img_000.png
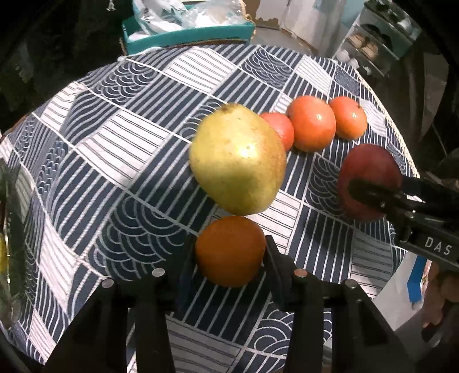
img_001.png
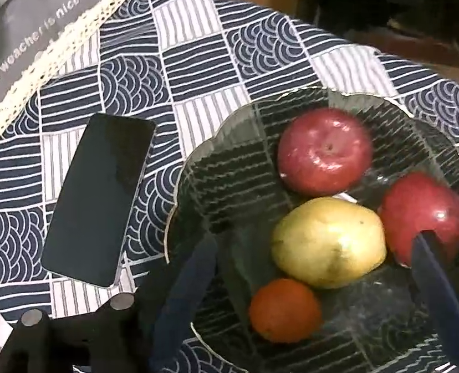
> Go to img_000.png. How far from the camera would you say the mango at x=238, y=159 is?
That's 0.103 m.
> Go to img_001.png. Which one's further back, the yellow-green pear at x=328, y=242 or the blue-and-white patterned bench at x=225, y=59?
The blue-and-white patterned bench is the more distant one.
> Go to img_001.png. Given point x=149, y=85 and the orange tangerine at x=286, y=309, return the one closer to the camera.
It looks like the orange tangerine at x=286, y=309 is nearer.
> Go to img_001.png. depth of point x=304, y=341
It's roughly 0.228 m from the lens.
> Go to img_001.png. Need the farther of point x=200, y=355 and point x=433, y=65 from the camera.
The farther one is point x=433, y=65.
